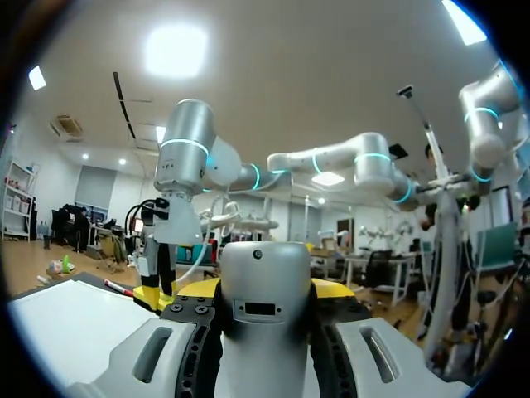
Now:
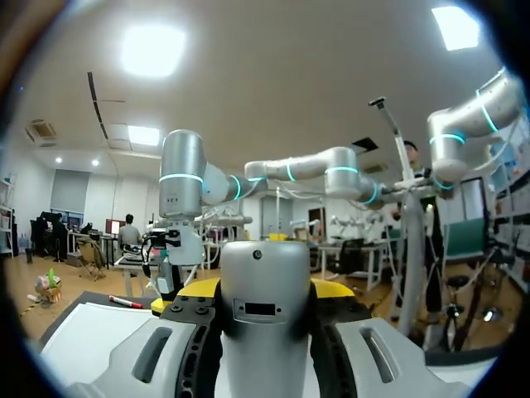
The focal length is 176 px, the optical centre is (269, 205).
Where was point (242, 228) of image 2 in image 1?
[267, 233]
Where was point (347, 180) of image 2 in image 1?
[379, 168]
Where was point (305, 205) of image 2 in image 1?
[334, 215]
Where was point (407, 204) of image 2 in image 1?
[442, 204]
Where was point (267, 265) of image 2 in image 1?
moved
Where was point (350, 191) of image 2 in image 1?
[383, 181]
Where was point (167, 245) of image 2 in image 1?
[154, 216]
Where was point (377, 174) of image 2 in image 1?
hidden
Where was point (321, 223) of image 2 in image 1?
[349, 234]
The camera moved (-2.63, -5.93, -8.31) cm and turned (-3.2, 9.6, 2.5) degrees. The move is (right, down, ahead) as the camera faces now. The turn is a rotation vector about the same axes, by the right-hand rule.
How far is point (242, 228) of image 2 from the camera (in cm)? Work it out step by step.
Same point in image 1: (267, 233)
Lens distortion: small
Corrected for the turn = (267, 233) rotated by (3.2, -9.6, -2.5) degrees = (238, 224)
Parallax in x = 238 - 242 = -4 px, too small to triangulate
Depth ≈ 221.9 cm
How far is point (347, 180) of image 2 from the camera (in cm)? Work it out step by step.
Same point in image 1: (379, 168)
Lens distortion: too large to triangulate
Depth ≈ 55.7 cm
